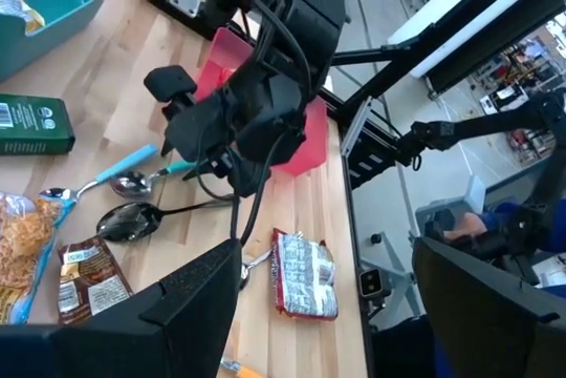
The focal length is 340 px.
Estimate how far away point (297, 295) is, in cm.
47.2
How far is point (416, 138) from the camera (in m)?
0.92
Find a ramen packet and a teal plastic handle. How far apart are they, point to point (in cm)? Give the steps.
Ramen packet: pixel (303, 266), depth ≈ 50.1 cm
Teal plastic handle: pixel (143, 153), depth ≈ 43.9 cm
Difference in the image plane ≈ 26.2 cm
Depth difference = 50.1 - 43.9 = 6.2 cm
Total distance = √(difference in the image plane² + depth difference²) = √(26.2² + 6.2²) = 26.9 cm
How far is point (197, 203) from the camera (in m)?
0.47
